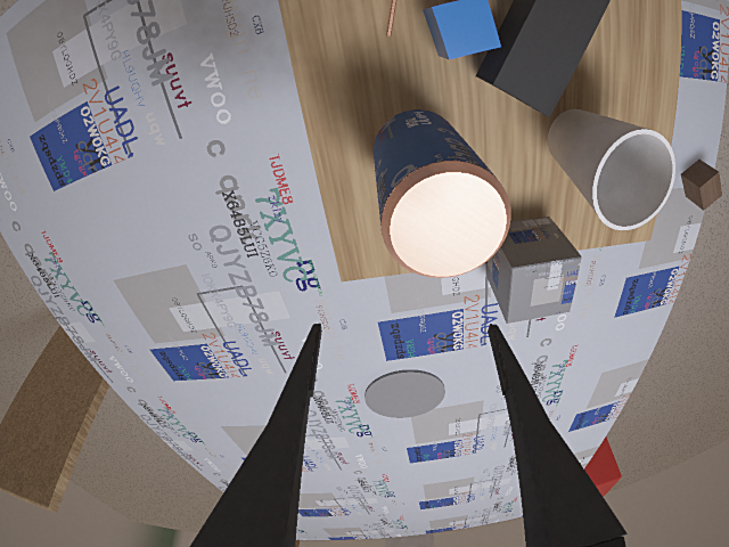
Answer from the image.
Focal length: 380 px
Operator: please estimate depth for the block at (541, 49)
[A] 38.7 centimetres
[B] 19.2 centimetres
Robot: [B]
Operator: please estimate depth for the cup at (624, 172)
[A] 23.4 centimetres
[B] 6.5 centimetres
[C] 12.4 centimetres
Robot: [A]
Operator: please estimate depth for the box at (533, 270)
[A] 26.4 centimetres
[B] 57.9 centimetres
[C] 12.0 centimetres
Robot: [A]
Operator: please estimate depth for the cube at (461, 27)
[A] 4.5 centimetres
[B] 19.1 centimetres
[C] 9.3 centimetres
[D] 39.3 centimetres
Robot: [B]
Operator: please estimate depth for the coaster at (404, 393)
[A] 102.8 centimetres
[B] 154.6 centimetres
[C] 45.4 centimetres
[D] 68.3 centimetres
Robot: [C]
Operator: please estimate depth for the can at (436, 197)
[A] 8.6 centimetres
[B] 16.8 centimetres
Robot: [B]
